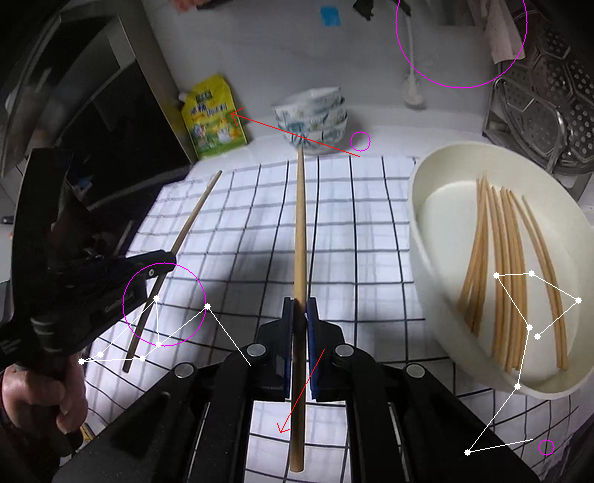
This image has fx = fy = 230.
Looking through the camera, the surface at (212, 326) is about 22.2 cm away.
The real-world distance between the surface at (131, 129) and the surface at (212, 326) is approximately 46.0 cm.
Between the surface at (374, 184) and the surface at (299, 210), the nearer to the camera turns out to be the surface at (299, 210).
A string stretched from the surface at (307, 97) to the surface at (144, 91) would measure 32.0 cm.
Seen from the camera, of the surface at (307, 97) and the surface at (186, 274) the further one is the surface at (307, 97).
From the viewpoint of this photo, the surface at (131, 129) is 34.5 cm away.
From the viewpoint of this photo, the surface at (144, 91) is 27.8 cm away.
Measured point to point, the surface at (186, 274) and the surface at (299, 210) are 19.1 cm apart.
